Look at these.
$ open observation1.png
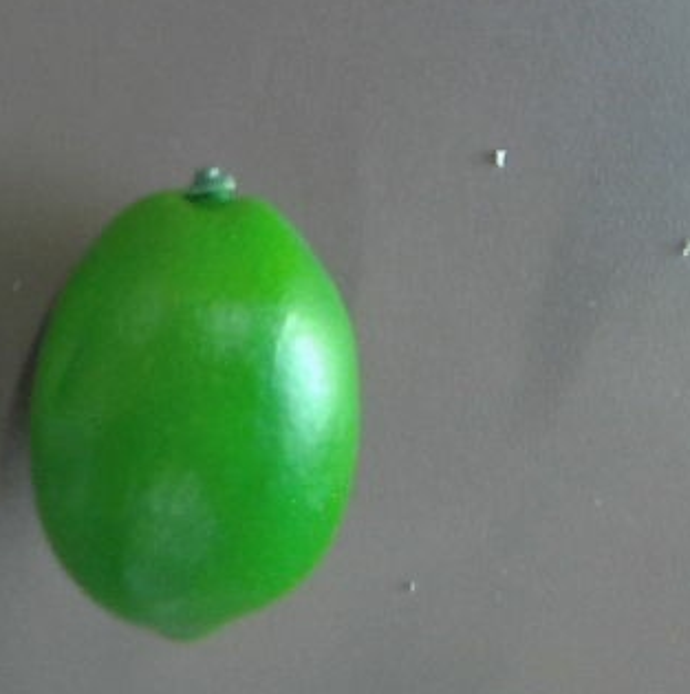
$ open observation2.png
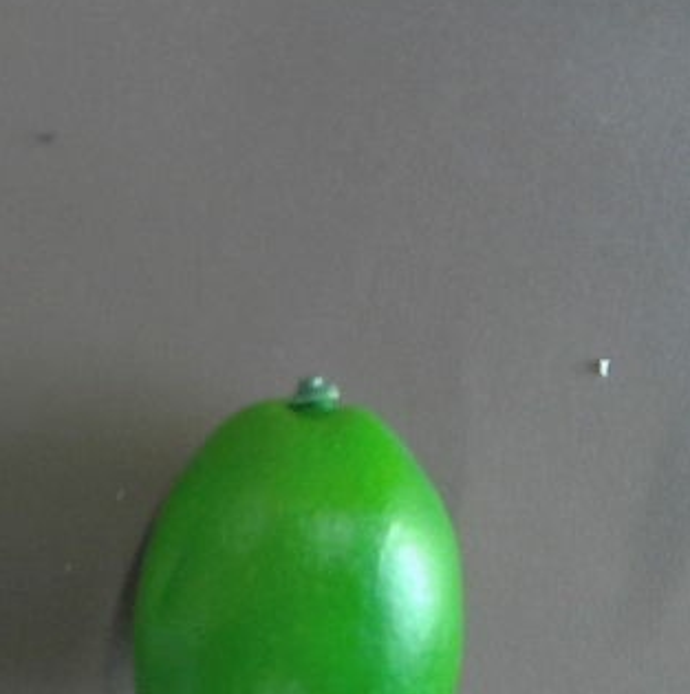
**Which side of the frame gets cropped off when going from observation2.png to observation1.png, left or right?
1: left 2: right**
1

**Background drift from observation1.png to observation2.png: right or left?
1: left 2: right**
2

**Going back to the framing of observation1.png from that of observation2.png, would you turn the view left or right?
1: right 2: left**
1

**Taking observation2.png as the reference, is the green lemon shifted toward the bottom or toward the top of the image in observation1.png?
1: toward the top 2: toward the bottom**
1

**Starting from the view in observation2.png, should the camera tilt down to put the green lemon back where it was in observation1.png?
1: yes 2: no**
1

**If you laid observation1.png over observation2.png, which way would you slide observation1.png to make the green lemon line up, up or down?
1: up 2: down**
2

